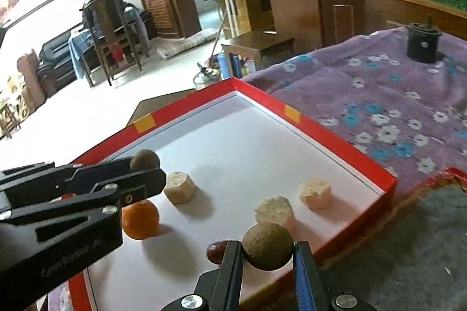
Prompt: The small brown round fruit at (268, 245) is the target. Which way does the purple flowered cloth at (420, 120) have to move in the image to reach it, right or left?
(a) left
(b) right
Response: a

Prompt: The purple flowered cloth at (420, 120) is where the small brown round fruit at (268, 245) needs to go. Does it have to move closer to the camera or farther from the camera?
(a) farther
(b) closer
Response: a

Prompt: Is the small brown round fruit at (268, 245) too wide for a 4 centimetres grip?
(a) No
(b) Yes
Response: a

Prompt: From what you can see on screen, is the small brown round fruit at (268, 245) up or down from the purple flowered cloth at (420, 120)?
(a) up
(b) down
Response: b

